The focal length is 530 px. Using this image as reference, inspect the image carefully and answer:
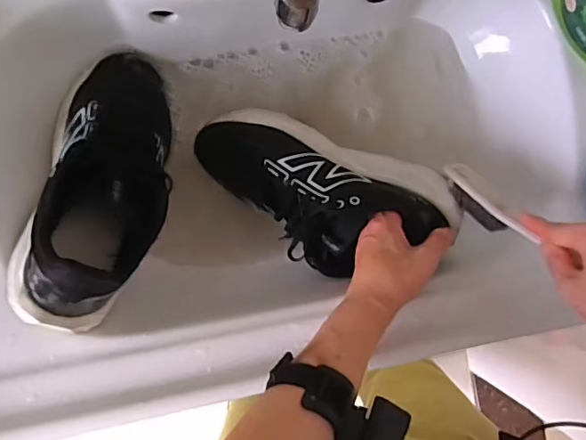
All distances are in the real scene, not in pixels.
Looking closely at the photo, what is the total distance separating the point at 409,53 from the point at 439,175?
16.1 centimetres

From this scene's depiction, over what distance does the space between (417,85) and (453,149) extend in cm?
8.2

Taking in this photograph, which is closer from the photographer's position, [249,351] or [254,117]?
[249,351]

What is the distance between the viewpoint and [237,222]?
56.6 cm

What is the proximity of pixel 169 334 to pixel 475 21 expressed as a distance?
448 millimetres

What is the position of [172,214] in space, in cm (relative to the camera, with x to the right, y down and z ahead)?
(-12.5, -0.6, 55.6)

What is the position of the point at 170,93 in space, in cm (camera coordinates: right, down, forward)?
(-12.8, -13.2, 56.2)

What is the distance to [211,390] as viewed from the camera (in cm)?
45.6

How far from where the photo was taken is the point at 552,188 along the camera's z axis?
1.744 ft

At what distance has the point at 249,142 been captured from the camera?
0.547 metres

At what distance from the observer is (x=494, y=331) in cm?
48.5

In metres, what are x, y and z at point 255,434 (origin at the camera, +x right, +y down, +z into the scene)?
(-0.023, 0.131, 0.326)

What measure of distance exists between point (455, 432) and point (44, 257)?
44.5 cm

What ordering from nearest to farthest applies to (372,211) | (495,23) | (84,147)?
(84,147), (372,211), (495,23)

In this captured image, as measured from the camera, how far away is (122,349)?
1.534 ft

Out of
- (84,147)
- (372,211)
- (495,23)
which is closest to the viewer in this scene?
(84,147)

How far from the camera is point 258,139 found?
544 millimetres

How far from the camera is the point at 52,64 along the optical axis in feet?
1.656

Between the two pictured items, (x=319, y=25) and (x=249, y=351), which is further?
(x=319, y=25)

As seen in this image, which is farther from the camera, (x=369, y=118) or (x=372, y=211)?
(x=369, y=118)

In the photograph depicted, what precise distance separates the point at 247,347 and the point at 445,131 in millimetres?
322

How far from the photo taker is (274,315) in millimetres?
488

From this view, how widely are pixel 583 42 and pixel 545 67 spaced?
0.162 ft
